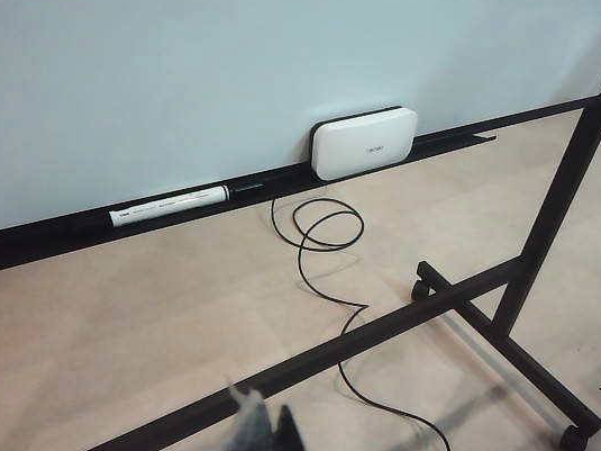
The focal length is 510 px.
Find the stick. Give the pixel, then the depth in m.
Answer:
(171, 206), 0.471 m

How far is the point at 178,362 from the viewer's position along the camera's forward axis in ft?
3.82

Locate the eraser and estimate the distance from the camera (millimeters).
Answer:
[364, 142], 535 millimeters

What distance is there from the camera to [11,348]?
1.18 metres

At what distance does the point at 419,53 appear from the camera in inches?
21.25

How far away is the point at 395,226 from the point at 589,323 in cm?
59.6

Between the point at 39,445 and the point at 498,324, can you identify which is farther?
the point at 498,324

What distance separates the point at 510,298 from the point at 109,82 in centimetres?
93.6

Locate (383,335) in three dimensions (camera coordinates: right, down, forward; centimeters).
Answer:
(13.8, 18.3, 84.6)

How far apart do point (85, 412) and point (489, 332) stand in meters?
0.88

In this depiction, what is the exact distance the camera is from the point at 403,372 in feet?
3.84

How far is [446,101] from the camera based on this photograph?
0.61 metres

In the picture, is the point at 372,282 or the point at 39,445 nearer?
the point at 39,445

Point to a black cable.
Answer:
(326, 241)

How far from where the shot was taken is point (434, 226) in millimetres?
1627

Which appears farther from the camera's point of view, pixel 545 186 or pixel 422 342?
pixel 545 186

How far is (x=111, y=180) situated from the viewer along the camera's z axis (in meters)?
0.45

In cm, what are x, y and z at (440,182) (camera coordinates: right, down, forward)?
(51.3, -15.6, 184.2)

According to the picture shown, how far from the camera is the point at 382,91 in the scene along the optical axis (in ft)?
1.79

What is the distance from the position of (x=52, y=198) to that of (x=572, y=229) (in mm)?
1659
